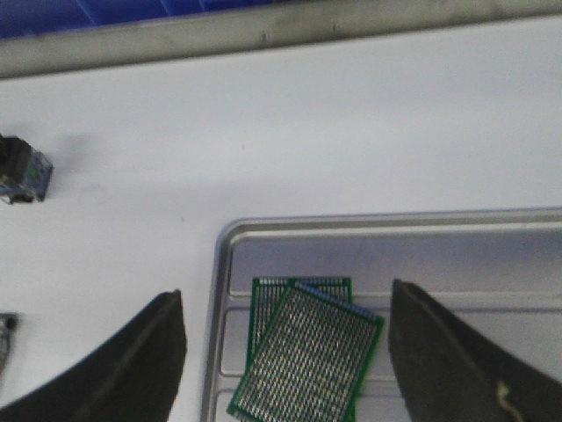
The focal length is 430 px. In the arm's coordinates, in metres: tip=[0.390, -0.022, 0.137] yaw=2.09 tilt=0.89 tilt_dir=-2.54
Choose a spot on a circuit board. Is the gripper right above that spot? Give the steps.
Circuit board: at (306, 364)
Where the gripper would land: (318, 387)
Gap right in the image ≈ -0.006 m
Gap up in the image ≈ 0.012 m
Image right, in the arm's axes = (cos(yaw), sin(yaw)) = (cos(2.09), sin(2.09)) = (-0.496, 0.868)
Image up, in the arm's axes = (-sin(yaw), cos(yaw)) = (-0.868, -0.496)
Move = gap right × image right + gap up × image up = -0.006 × (-0.496, 0.868) + 0.012 × (-0.868, -0.496) = (-0.007, -0.011) m
Target = tip + move = (0.390, -0.022) + (-0.007, -0.011) = (0.383, -0.033) m
Length of the move = √((-0.007)² + (-0.011)²) = 0.013 m
Lined up (within 0.02 m)? 0.013 < 0.02, so yes
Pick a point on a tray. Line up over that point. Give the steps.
Tray: at (351, 227)
Where the gripper would land: (318, 387)
Gap right in the image ≈ 0.027 m
Gap up in the image ≈ 0.092 m
Image right, in the arm's axes = (cos(yaw), sin(yaw)) = (cos(2.09), sin(2.09)) = (-0.496, 0.868)
Image up, in the arm's axes = (-sin(yaw), cos(yaw)) = (-0.868, -0.496)
Move = gap right × image right + gap up × image up = 0.027 × (-0.496, 0.868) + 0.092 × (-0.868, -0.496) = (-0.093, -0.022) m
Target = tip + move = (0.390, -0.022) + (-0.093, -0.022) = (0.297, -0.044) m
Length of the move = √((-0.093)² + (-0.022)²) = 0.096 m
Already lined up (within 0.02 m)? 0.096 ≥ 0.02, so no
